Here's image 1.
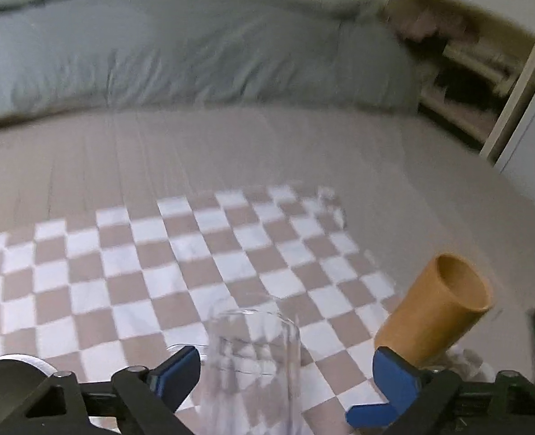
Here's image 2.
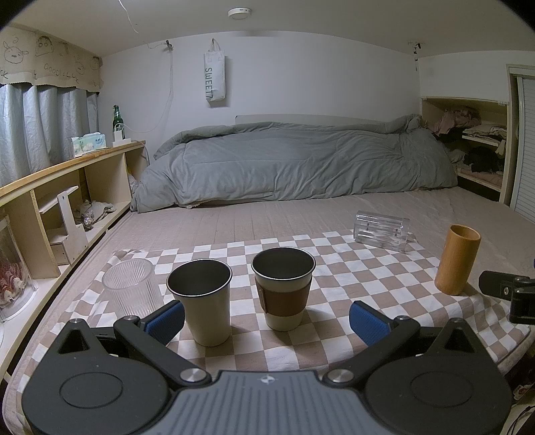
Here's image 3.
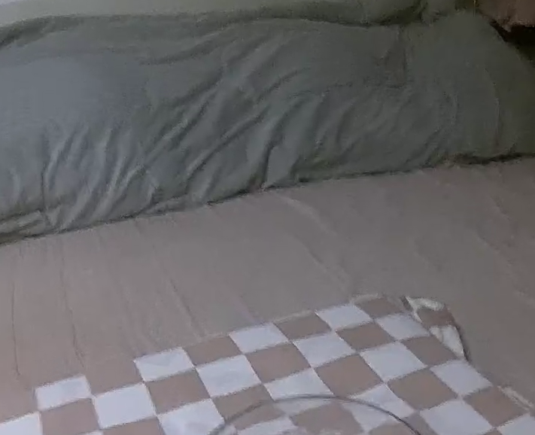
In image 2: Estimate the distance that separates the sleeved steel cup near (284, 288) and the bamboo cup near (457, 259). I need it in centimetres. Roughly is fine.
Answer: The distance of the sleeved steel cup near (284, 288) from the bamboo cup near (457, 259) is about 32 centimeters.
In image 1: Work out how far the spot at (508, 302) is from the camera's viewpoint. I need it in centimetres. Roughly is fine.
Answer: The distance between the lens and the spot at (508, 302) is 52 centimeters.
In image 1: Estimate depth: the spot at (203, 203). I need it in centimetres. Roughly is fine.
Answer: As far as I can tell, the spot at (203, 203) is 43 centimeters from the camera.
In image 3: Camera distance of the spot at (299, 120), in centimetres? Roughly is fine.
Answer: Along the camera's viewing axis, the spot at (299, 120) is 109 centimeters out.
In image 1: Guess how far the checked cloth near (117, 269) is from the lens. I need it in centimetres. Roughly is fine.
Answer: The checked cloth near (117, 269) lies at roughly 32 centimeters from the camera.
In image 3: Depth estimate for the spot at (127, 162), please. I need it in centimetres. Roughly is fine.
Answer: From the lens, the spot at (127, 162) is about 94 centimeters away.
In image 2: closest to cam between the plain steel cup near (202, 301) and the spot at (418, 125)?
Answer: Comparing the plain steel cup near (202, 301) and the spot at (418, 125), the smaller distance from the camera belongs to the plain steel cup near (202, 301).
